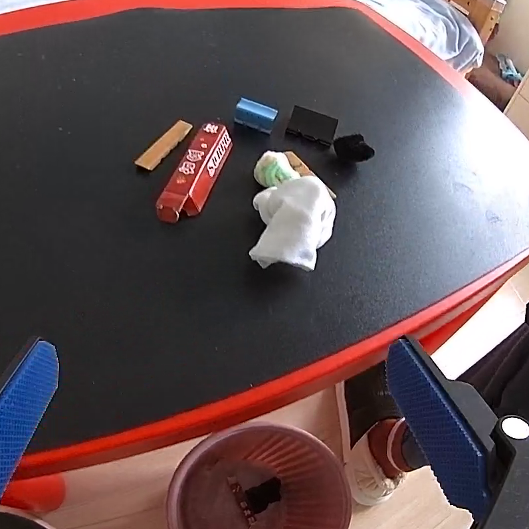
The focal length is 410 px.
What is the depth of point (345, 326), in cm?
22.7
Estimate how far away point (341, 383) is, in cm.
65.5
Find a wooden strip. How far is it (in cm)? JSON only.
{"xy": [163, 146], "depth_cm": 29.2}
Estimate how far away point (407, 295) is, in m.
0.245
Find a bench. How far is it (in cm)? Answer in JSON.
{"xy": [99, 246], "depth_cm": 23.8}
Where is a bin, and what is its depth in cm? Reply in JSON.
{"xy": [258, 505], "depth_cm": 51.6}
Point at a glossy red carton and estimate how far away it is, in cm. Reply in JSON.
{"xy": [195, 171], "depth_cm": 26.6}
